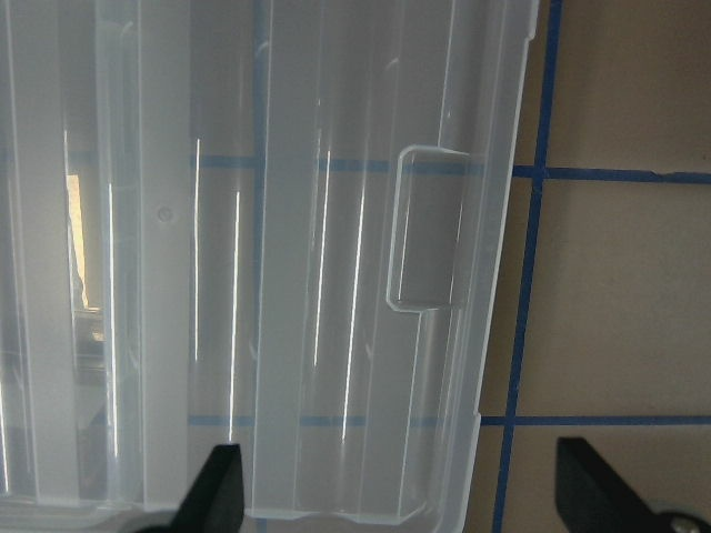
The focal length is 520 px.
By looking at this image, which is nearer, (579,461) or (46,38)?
(579,461)

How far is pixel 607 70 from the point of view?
0.437 metres

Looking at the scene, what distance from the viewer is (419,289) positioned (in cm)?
46.9

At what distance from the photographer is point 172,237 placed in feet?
1.447

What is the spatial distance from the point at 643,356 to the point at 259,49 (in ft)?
1.476

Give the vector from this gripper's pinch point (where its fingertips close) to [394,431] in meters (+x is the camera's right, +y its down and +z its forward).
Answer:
(0.024, 0.102, 0.340)

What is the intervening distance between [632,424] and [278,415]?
35.2 cm

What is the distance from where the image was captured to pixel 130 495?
482 mm

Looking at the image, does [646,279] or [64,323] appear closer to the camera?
[64,323]

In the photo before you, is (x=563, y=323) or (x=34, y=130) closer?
(x=34, y=130)

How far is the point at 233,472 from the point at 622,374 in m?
0.470

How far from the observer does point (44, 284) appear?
435mm

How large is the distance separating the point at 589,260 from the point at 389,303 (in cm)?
18.8

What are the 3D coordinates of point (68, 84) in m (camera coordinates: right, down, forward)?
(-0.228, -0.143, 0.405)

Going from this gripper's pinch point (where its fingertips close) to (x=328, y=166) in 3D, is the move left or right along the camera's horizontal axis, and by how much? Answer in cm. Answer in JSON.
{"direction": "left", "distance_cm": 3.7}

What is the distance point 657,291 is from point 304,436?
360 mm

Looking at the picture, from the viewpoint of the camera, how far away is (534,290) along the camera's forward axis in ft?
1.564

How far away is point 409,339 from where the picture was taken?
0.479 metres

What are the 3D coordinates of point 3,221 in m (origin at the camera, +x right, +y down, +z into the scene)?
(-0.290, -0.037, 0.421)

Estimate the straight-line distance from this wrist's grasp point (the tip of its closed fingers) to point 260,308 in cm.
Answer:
31.9

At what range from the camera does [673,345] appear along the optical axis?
499 millimetres

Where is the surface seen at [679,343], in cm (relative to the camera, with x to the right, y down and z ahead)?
(31.1, 7.5, 49.9)

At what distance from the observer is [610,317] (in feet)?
1.600

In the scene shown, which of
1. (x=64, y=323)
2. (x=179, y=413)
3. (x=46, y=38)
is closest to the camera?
(x=46, y=38)

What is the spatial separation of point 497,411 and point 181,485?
1.017 feet

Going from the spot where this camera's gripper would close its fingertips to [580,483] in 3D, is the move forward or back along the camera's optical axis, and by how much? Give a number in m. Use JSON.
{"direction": "back", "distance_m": 0.031}

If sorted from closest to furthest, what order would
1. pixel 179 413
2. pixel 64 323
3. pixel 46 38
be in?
pixel 46 38, pixel 64 323, pixel 179 413
